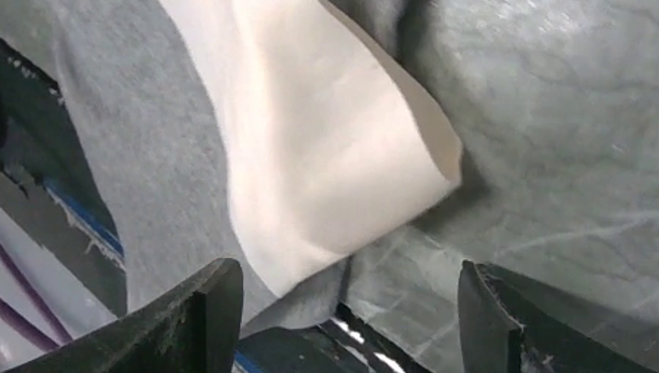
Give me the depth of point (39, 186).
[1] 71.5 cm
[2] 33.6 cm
2
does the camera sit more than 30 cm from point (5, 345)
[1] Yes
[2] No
1
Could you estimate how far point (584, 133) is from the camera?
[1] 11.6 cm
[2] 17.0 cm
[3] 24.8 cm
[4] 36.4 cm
1
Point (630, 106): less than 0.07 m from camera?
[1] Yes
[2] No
2
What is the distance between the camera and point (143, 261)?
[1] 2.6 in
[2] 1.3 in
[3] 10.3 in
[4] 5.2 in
3
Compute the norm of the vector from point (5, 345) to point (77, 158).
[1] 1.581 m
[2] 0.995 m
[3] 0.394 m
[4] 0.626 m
3
